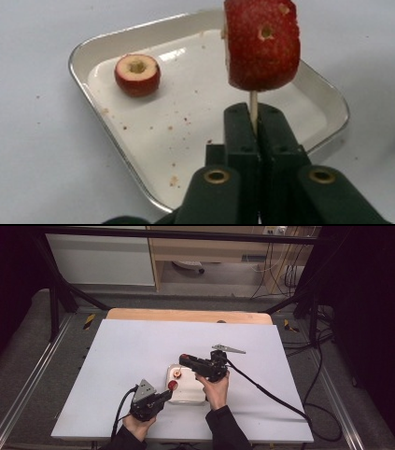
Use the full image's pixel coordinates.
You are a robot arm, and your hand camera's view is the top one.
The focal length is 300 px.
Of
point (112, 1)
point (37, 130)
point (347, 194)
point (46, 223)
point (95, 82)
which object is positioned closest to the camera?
point (347, 194)

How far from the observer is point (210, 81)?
8.80 inches

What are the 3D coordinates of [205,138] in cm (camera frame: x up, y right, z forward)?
(-1.6, 0.5, 18.9)

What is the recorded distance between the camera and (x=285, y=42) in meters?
0.081

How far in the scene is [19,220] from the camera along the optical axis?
150 mm

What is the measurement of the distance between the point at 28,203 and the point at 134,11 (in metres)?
0.185

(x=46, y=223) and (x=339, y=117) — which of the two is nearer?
(x=46, y=223)

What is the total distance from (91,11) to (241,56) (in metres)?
0.226

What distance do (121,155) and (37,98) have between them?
0.083m

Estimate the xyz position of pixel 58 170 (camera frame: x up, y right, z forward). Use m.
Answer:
(-0.032, -0.075, 0.168)

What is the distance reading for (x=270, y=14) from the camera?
8.0cm

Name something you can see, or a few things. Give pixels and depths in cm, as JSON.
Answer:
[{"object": "metal tray", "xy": [96, 55], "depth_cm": 21.9}]

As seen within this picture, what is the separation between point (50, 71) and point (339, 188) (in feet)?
0.680

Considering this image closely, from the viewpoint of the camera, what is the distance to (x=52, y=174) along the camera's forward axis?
0.547 ft

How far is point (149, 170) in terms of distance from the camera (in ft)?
0.560

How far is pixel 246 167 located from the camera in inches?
3.09

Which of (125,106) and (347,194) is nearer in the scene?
(347,194)

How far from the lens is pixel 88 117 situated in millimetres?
194
